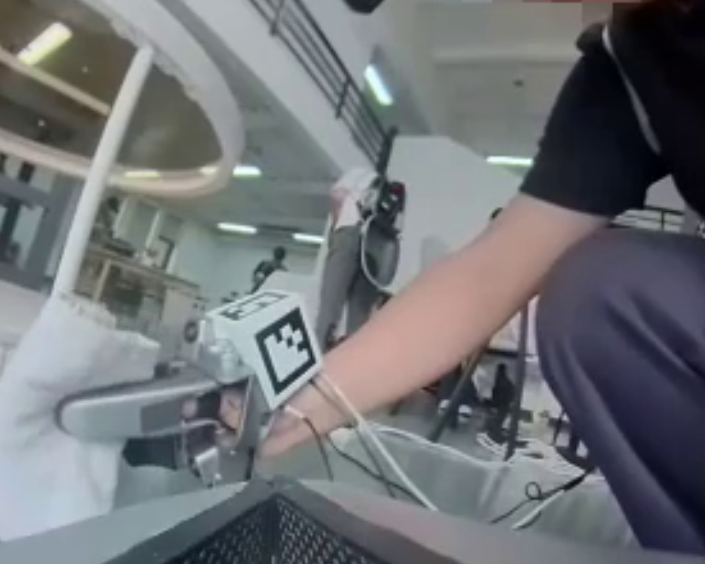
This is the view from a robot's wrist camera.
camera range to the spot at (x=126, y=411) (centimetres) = 19
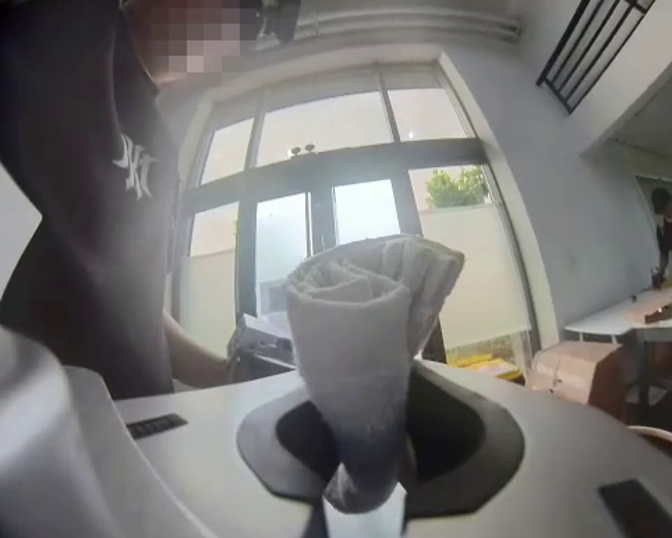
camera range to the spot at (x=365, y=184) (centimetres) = 200
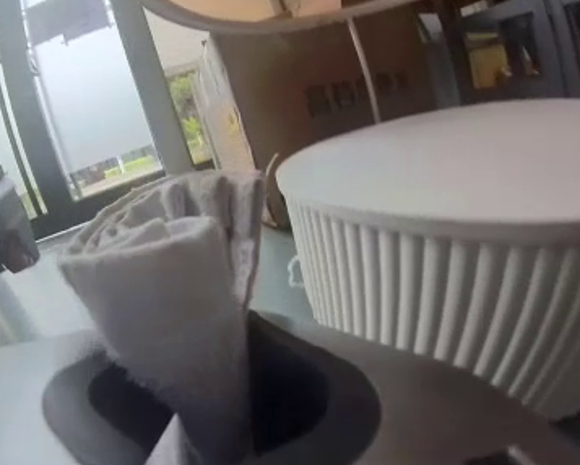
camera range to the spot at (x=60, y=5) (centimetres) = 64
